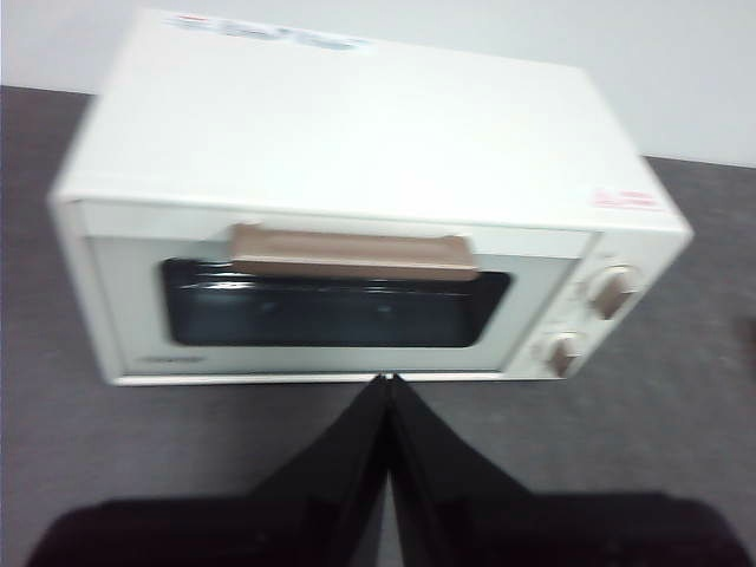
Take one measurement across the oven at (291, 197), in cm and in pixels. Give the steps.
True span ≈ 36.0 cm
Endpoints: (51, 197), (669, 197)
Apparent span = 669 − 51 = 618 px
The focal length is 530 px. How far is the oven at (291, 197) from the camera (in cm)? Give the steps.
Depth = focal length × true span ÷ apparent span = 530 × 36.0 ÷ 618 = 30.9 cm
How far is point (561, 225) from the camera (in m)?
0.319
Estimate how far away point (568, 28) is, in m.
0.659
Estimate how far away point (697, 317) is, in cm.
59.7
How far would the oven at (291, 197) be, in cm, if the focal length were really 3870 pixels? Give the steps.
Depth = focal length × true span ÷ apparent span = 3870 × 36.0 ÷ 618 = 225.4 cm
